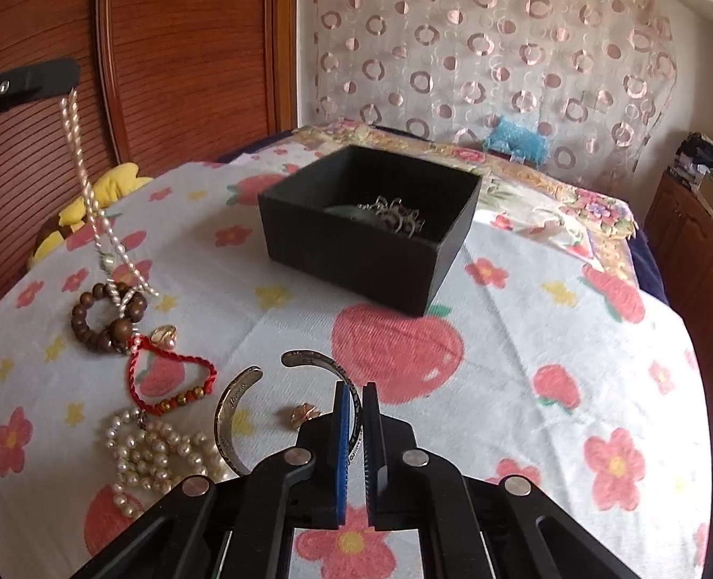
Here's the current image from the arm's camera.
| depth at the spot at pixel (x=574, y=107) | 135.3 cm |
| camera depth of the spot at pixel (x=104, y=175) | 50.1 cm |
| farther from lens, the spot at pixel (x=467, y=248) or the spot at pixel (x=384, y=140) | The spot at pixel (x=384, y=140) |
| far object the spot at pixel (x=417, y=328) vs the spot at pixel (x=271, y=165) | The spot at pixel (x=271, y=165) |
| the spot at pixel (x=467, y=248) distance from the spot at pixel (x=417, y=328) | 10.6 cm |
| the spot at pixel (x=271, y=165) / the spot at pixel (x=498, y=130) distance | 145.5 cm |
